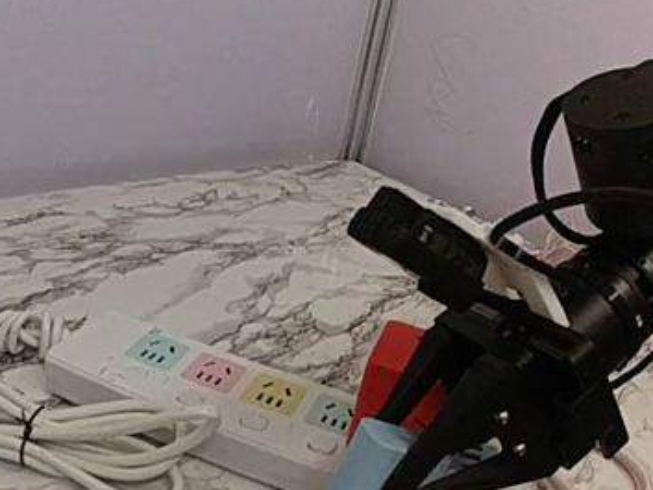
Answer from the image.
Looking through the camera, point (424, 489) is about 0.251 m away.
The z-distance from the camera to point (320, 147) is 1.039 m.
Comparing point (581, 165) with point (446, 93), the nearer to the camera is point (581, 165).
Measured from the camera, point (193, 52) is 0.797 m away.
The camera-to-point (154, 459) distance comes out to 0.320 m.
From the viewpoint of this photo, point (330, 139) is 1.045 m away.
